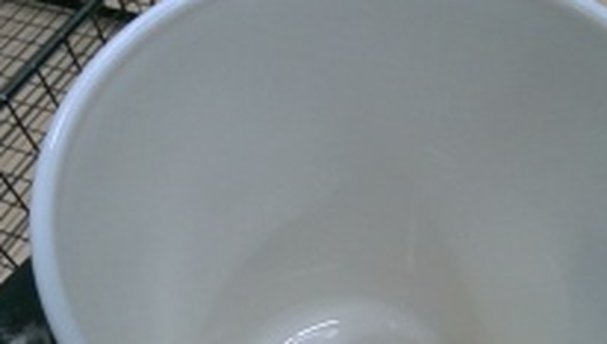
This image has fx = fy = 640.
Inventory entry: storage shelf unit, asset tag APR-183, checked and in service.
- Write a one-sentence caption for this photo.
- A close view looks down into an empty white container with black wire mesh beside it.
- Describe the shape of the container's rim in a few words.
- Round and curved
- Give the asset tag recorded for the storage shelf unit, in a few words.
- APR-183
- For the log: distance between the point at (1,236) and the white cup @ (399,239)? Tell me briefly.
- Close to 0.208 metres.
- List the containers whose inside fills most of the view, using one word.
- Cup
- distance from the point at (213,101) to the point at (131,98)? Tell me briefly.
- Somewhere around 0.014 metres.
